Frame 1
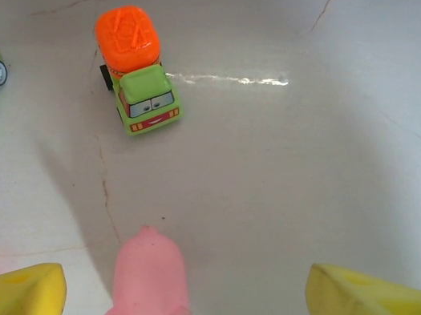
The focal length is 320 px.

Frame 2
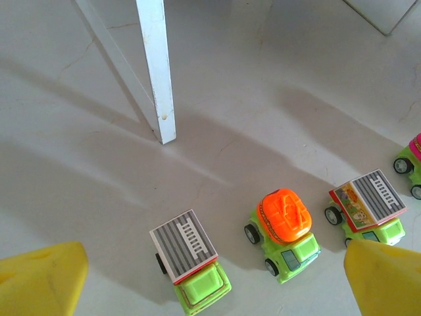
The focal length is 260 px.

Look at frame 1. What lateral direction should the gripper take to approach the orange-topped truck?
left
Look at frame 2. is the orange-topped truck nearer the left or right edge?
right
